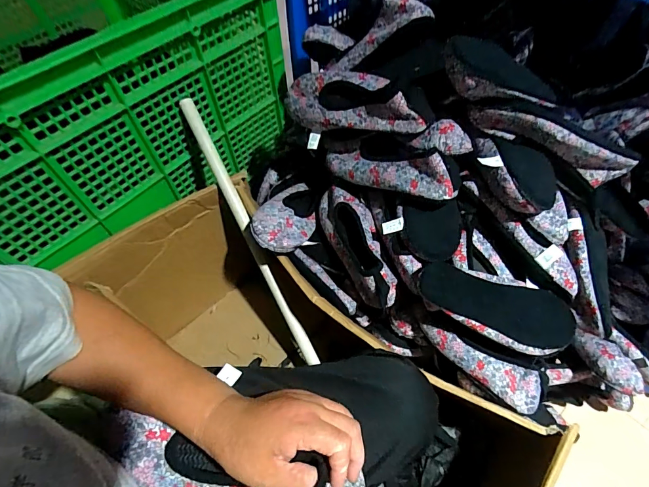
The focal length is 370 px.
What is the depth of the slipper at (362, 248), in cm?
61.3
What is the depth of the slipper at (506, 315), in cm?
55.0
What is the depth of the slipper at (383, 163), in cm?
58.2
